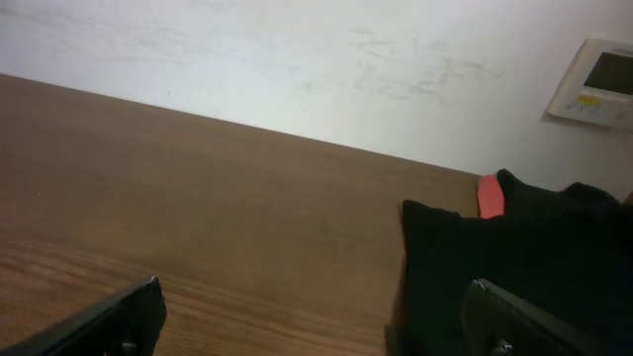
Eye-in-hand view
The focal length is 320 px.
the dark bluish cloth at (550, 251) approach depth from the fingertips	26 cm.
the dark bluish cloth left/right from fingers	Right: 30 cm.
